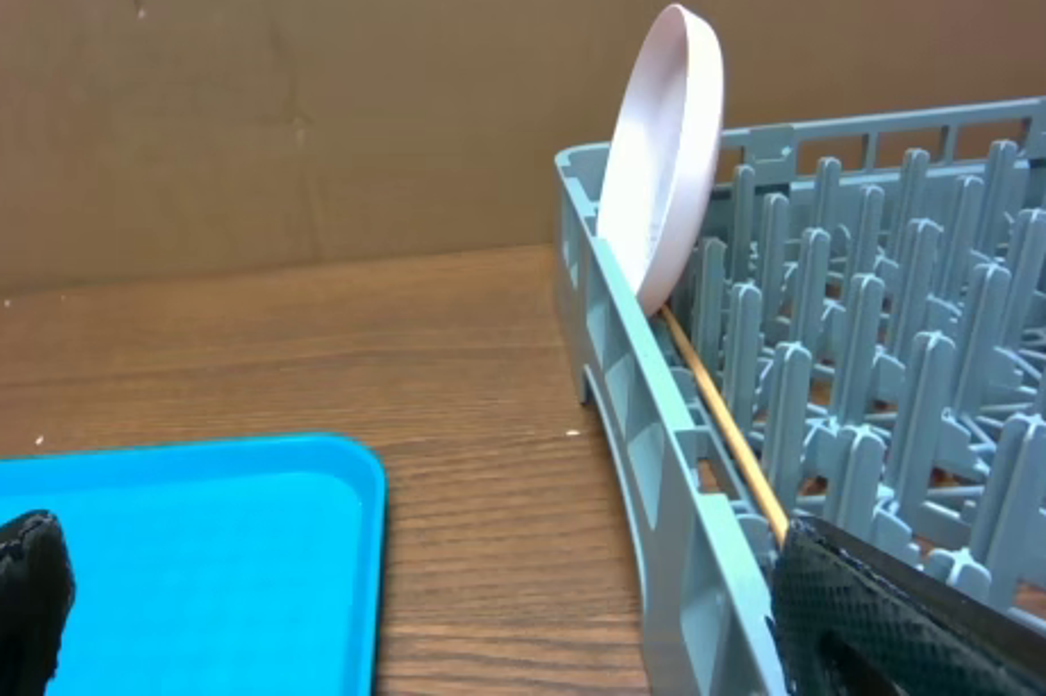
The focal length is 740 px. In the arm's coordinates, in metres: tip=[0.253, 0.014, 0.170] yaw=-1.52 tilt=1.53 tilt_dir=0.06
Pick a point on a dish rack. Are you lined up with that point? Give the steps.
Dish rack: pixel (937, 399)
Going straight down, the gripper lands: below the picture
Error right in the picture ≈ 0.186 m
Error up in the picture ≈ 0.166 m
Picture right, in the arm's axes = (cos(yaw), sin(yaw)) = (cos(-1.52), sin(-1.52)) = (0.051, -0.999)
Picture up, in the arm's axes = (-sin(yaw), cos(yaw)) = (0.999, 0.051)
Move = error right * picture right + error up * picture up = 0.186 * (0.051, -0.999) + 0.166 * (0.999, 0.051) = (0.175, -0.177) m
Goal = tip + move = (0.253, 0.014) + (0.175, -0.177) = (0.428, -0.163) m
Length of the move = sqrt(0.175^2 + (-0.177)^2) = 0.249 m
Lined up (within 0.02 m)? 0.249 >= 0.02, so no
